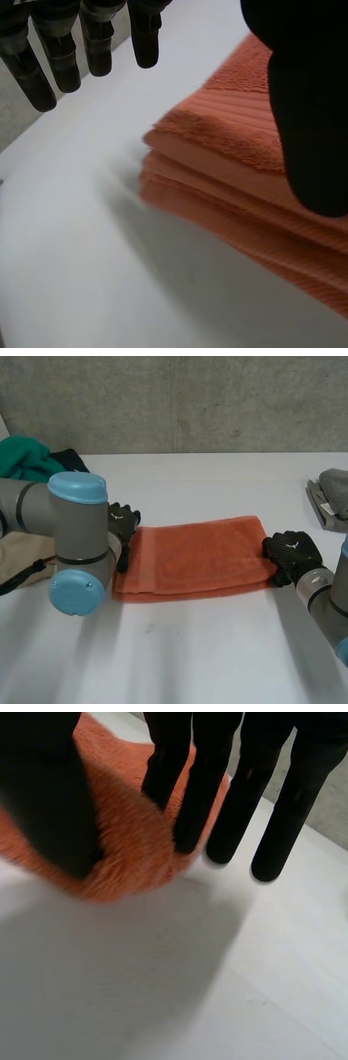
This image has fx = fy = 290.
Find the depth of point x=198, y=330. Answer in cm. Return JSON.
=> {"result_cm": 13.3}
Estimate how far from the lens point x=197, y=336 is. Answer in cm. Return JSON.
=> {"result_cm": 13.2}
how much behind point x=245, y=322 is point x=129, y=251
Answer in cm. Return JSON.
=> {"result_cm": 5.6}
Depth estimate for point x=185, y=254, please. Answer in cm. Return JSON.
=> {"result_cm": 16.4}
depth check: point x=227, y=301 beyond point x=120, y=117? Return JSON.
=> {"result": false}
